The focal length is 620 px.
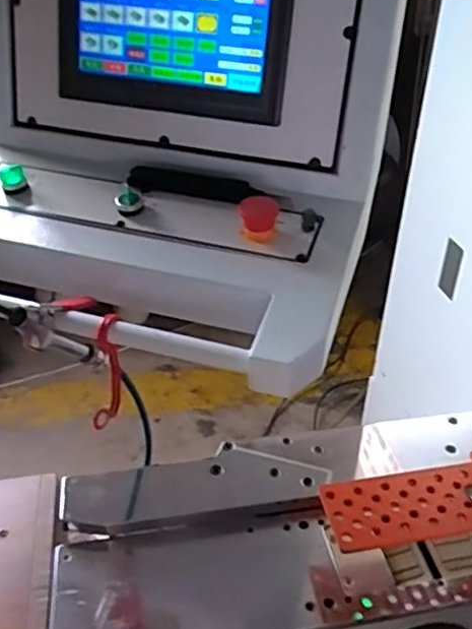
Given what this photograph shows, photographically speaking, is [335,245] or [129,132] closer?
[335,245]

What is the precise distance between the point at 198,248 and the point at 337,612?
38.2cm

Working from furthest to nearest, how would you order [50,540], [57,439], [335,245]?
[57,439] → [50,540] → [335,245]

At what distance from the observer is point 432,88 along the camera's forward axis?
1098 mm

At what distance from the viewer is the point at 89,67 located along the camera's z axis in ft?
2.162

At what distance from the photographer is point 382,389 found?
140.8cm

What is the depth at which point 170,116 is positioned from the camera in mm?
672

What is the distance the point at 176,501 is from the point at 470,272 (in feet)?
2.664

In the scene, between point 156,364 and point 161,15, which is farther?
point 156,364

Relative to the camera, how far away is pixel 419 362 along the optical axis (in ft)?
4.450

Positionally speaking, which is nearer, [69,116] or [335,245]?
[335,245]

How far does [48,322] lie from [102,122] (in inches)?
10.02

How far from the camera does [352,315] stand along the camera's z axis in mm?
2447

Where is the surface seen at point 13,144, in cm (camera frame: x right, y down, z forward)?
(-25.7, -19.8, 71.3)

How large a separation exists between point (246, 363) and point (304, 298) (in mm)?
83

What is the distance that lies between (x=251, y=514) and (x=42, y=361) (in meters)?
1.526

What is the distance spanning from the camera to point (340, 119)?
0.640 meters

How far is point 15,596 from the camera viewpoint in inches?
24.54

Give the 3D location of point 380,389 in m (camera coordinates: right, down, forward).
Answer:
(0.326, 0.166, 1.409)

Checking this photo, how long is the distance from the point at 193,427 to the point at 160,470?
1368mm

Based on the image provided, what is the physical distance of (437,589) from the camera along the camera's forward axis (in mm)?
656

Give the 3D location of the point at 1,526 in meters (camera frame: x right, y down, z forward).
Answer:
(-0.248, 0.222, 0.676)

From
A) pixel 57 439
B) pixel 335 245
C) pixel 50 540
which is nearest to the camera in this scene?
pixel 335 245
